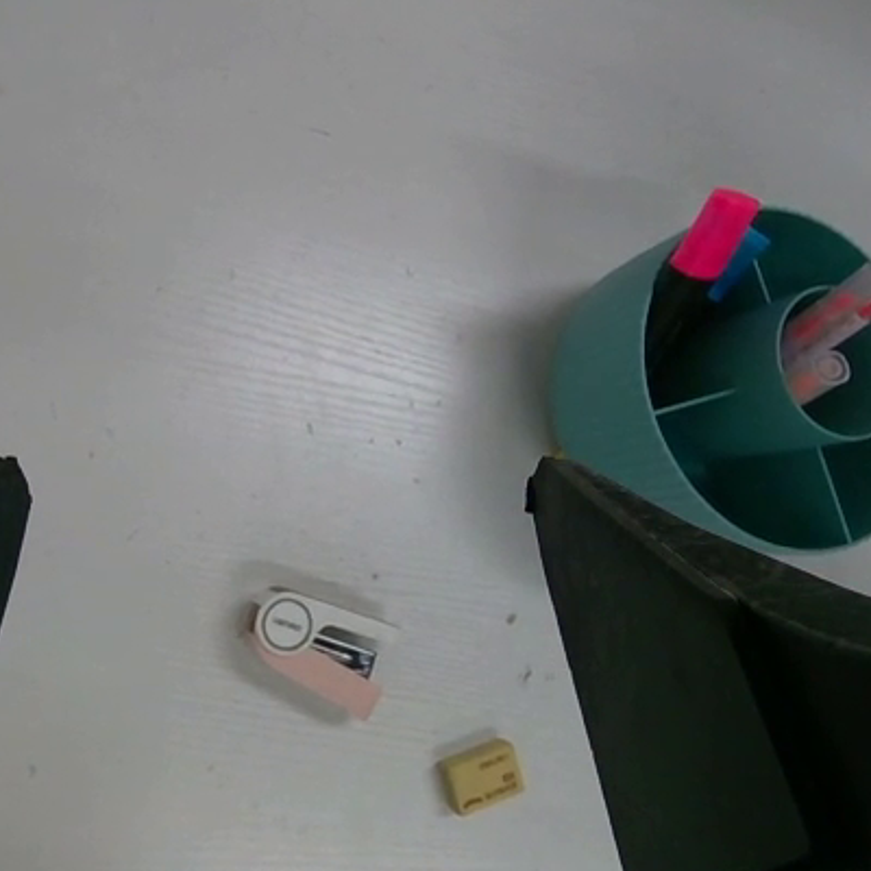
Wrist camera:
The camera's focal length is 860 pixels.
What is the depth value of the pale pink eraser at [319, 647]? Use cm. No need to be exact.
35 centimeters, roughly.

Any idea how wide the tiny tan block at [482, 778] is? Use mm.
Roughly 35 millimeters.

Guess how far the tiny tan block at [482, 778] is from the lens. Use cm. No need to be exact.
About 37 centimeters.

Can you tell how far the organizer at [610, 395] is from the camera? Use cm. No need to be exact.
Somewhere near 35 centimeters.

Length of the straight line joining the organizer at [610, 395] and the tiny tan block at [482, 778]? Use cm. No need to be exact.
That's roughly 18 centimeters.

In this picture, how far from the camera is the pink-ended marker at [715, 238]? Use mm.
About 327 millimeters.

